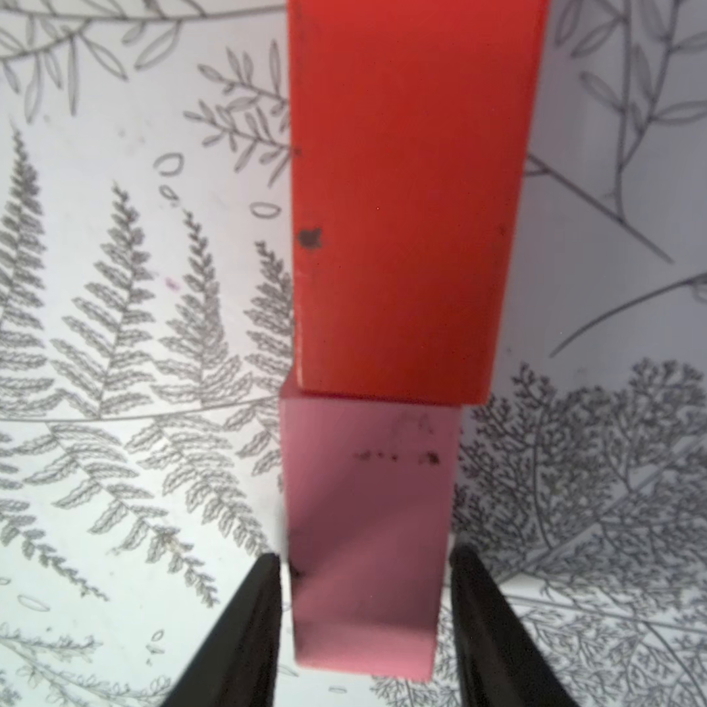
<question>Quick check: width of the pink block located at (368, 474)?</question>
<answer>Approximately 0.029m</answer>
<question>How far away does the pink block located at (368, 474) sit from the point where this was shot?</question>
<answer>Approximately 0.074m</answer>
